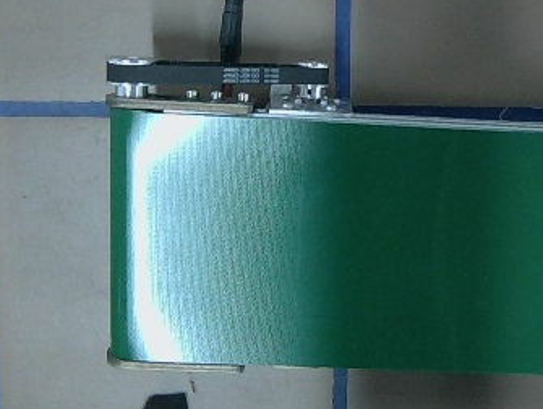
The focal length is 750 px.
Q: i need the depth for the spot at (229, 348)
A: Depth: 45.5 cm.
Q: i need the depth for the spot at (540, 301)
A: Depth: 43.5 cm.
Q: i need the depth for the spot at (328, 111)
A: Depth: 42.3 cm.
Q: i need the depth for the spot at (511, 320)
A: Depth: 44.0 cm.
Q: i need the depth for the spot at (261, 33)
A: Depth: 47.5 cm.
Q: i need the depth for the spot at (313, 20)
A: Depth: 47.1 cm.
